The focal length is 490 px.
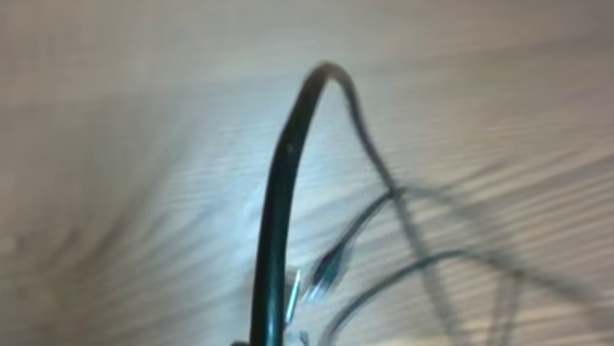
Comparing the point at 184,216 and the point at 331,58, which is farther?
the point at 331,58

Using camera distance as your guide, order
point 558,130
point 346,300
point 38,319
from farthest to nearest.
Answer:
1. point 558,130
2. point 346,300
3. point 38,319

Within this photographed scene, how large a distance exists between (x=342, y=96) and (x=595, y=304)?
10.63 inches

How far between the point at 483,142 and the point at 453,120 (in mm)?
31

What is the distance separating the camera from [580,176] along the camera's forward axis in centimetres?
41.9

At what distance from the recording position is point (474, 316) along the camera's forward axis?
38.1 cm

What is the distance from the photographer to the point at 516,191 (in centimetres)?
40.2

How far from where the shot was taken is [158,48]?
34.5 cm

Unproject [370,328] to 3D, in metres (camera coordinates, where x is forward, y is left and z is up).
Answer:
(0.359, -0.046, -0.116)

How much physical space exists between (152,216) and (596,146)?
367 millimetres

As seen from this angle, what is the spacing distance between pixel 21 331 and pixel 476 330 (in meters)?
0.330

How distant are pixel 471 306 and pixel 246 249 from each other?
0.596 feet

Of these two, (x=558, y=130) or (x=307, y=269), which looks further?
(x=558, y=130)

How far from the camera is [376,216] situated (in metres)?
0.370

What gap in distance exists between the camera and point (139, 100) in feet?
1.105

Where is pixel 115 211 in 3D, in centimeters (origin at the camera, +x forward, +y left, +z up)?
(32.4, 13.3, -2.6)

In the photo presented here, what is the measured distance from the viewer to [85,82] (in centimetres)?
32.9

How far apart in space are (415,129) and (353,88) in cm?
5.7

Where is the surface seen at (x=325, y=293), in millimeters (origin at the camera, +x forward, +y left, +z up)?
(353, -13, -88)

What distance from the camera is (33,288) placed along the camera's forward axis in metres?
0.305

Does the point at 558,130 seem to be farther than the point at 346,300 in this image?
Yes

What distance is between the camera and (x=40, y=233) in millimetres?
310

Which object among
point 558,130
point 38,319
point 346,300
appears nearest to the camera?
point 38,319
